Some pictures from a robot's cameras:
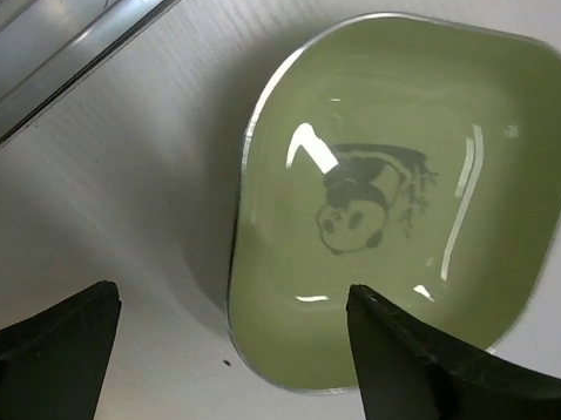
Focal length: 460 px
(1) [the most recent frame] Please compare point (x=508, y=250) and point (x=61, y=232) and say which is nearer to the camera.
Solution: I'd say point (x=61, y=232).
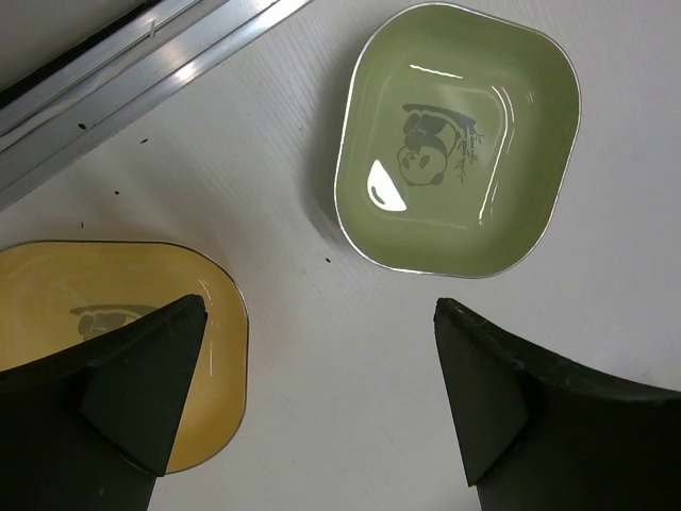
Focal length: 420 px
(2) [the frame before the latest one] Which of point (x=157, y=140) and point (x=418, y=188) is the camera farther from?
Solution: Point (x=418, y=188) is farther.
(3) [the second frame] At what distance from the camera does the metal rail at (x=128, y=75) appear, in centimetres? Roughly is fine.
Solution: I'd estimate 24 cm.
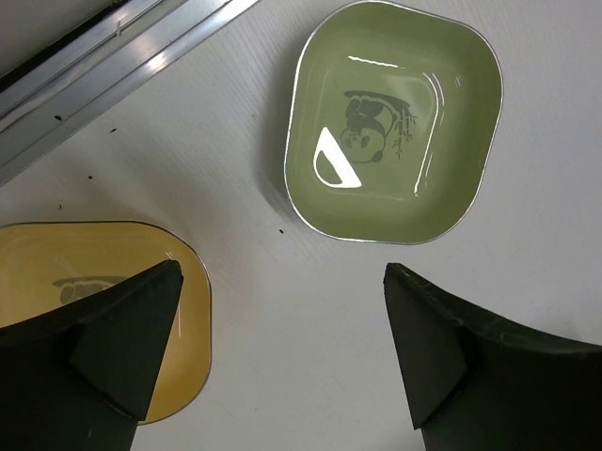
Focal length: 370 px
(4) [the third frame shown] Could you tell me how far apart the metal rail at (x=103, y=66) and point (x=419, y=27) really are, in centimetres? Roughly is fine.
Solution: I'd say 20 cm.
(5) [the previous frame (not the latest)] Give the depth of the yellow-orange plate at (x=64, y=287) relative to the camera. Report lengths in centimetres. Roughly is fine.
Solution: Close to 23 cm.
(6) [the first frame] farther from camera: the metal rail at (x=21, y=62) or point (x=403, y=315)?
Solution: Farther: the metal rail at (x=21, y=62)
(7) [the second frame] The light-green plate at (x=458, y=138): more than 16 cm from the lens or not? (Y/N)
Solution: Y
